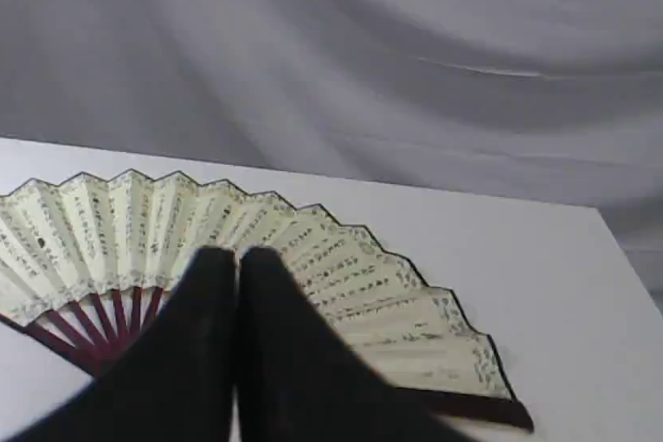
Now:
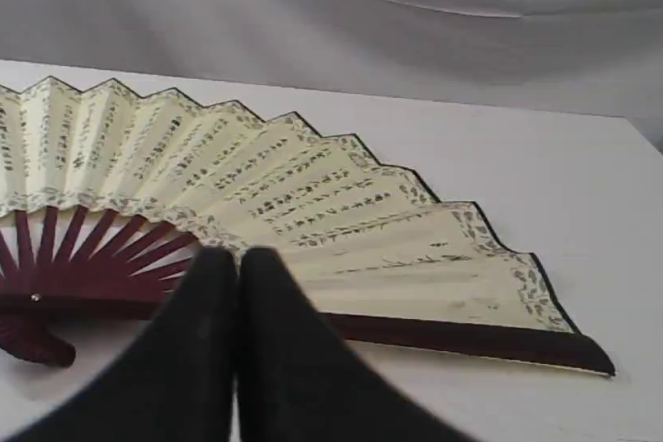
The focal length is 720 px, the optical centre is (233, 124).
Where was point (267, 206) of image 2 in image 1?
hidden
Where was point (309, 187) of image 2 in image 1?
[326, 273]
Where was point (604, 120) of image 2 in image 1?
[577, 210]
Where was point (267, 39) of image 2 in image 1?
[310, 93]
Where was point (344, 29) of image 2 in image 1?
[380, 85]
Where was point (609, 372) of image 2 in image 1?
[530, 429]
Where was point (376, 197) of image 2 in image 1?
[377, 282]
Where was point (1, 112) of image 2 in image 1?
[96, 201]
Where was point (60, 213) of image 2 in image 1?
[143, 291]
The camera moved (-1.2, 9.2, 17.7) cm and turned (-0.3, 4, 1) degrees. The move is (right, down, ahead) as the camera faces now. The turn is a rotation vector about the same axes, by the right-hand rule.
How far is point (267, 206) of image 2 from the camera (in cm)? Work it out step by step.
Match in image 1: hidden, so can't triangulate
Depth by eye ≈ 49.2 cm
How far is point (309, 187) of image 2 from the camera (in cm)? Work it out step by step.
Match in image 1: (326, 273)
Lens distortion: small
Corrected for the turn = (326, 273) rotated by (0.3, -4, -1) degrees = (278, 267)
Shift in y = 267 − 187 = 80 px
Pixels from centre = 267 − 124 = 143 px
Depth = (focal length × move down − pixels from centre × move ahead) ÷ shift = (720 × 9.2 − 143 × 17.7) ÷ 80 = (6624 − 2531.1) ÷ 80 = 4092.9 ÷ 80 = 51.2 cm
